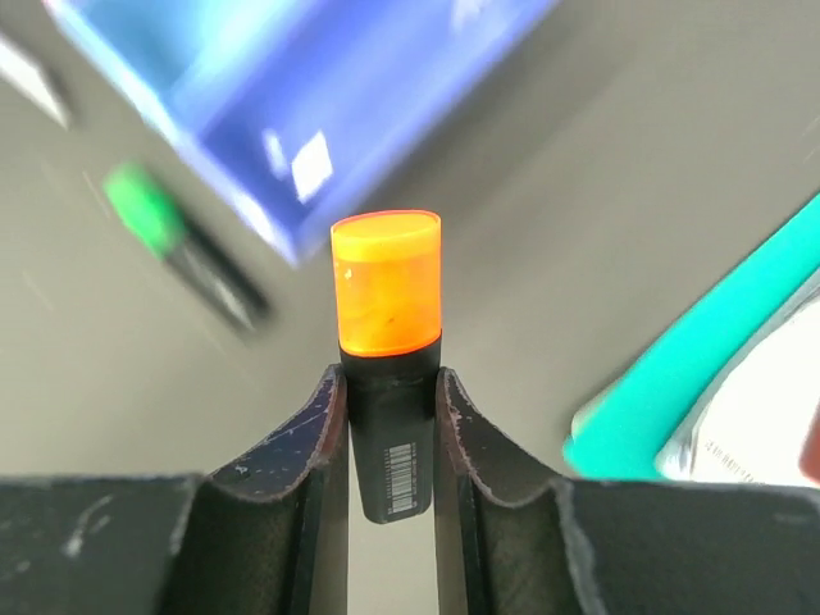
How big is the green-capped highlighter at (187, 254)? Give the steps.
Physical span ~ 12.6 cm
Endpoints: (111, 173), (256, 327)
Apparent span = sqrt((256 - 111)**2 + (327 - 173)**2) = 212 px
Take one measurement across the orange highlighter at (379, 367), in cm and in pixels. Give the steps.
Physical span ~ 2.5 cm
Endpoints: (343, 369), (440, 364)
Apparent span = sqrt((440 - 343)**2 + (369 - 364)**2) = 97 px
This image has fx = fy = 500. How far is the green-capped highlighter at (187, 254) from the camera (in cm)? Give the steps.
Depth = focal length * physical span / apparent span = 500 * 12.6 / 212 = 29.7 cm
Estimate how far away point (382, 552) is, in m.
0.33
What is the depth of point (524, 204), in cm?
28.8
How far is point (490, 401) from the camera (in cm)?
30.6
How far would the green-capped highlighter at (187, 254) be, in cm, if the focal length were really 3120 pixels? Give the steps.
Depth = focal length * physical span / apparent span = 3120 * 12.6 / 212 = 185.4 cm
